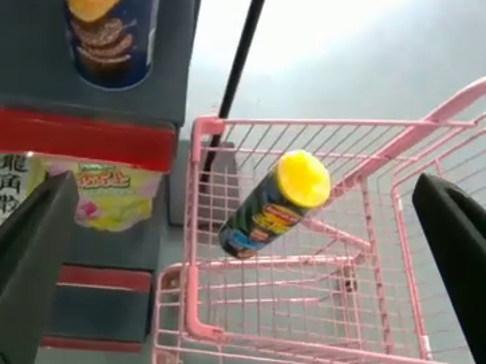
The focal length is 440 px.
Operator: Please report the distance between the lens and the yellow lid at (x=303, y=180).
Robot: approx. 49.6 cm
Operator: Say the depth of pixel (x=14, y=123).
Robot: approx. 32.7 cm
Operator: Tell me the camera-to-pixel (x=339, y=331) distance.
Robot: approx. 127.1 cm
